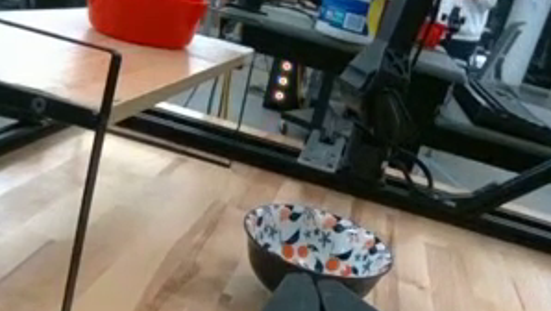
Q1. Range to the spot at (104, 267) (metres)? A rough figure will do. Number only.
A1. 0.57

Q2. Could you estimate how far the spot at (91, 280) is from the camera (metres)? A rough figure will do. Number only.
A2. 0.54

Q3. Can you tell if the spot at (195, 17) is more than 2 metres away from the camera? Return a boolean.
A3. false

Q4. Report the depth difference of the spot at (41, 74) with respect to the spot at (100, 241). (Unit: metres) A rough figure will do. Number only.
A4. -0.20

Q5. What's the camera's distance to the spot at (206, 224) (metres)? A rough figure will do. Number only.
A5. 0.71

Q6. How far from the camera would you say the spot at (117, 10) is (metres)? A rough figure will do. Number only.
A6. 0.69

